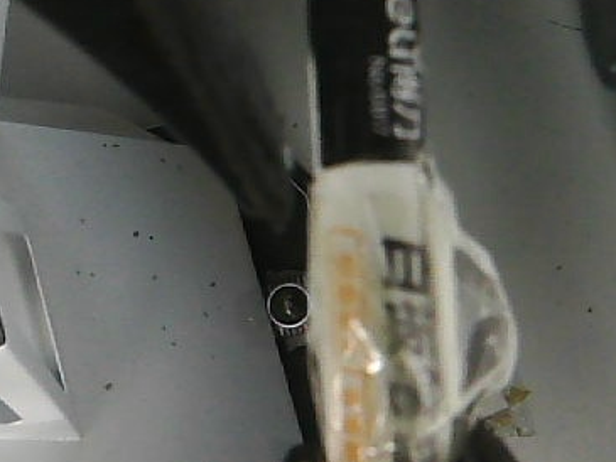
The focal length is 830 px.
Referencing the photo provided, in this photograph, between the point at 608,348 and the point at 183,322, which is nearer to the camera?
the point at 183,322

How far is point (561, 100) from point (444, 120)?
15.4 centimetres

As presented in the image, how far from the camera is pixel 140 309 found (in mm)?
660

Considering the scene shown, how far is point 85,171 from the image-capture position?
2.152 ft

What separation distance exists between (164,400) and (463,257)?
0.57 m

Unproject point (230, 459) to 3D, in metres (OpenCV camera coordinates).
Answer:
(-0.066, 0.195, 0.711)

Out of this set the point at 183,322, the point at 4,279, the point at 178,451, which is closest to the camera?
the point at 4,279

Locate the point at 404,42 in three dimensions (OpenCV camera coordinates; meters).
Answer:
(0.012, -0.022, 0.101)

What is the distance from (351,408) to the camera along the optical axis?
0.10 meters

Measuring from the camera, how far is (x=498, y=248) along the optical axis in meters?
1.06

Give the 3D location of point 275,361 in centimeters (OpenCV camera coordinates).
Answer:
(-3.4, 13.7, 87.1)

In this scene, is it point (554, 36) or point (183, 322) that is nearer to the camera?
point (183, 322)

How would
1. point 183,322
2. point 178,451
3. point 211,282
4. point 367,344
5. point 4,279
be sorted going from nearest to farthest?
1. point 367,344
2. point 4,279
3. point 178,451
4. point 183,322
5. point 211,282

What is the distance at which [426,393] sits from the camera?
9.7cm

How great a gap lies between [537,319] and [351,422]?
98.5 centimetres

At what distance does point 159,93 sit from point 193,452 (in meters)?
0.60

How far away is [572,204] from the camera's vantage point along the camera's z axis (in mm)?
1052

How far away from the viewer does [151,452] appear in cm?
61.1

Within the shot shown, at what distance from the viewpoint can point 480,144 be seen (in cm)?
108.1

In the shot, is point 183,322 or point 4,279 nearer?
point 4,279

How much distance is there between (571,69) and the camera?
108.1 centimetres

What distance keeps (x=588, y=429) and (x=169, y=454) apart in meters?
0.59

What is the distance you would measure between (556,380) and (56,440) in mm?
682
